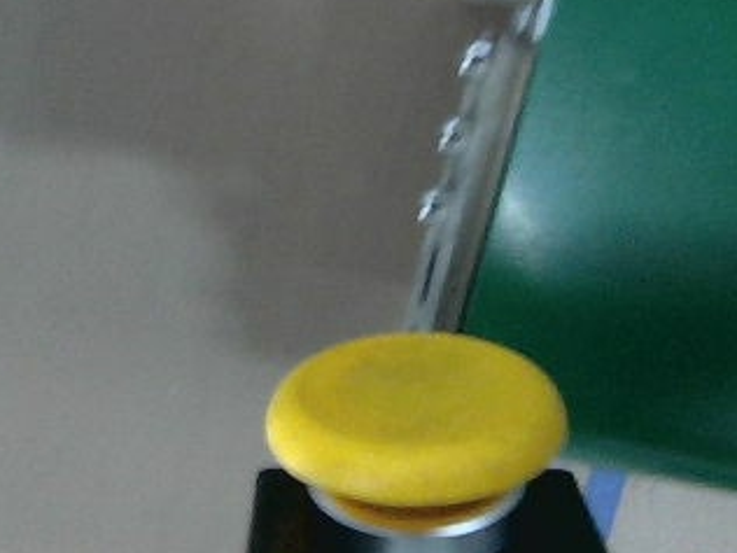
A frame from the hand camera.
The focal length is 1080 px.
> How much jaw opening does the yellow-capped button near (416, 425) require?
roughly 4.0 centimetres
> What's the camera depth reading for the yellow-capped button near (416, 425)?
Depth: 14.3 centimetres.
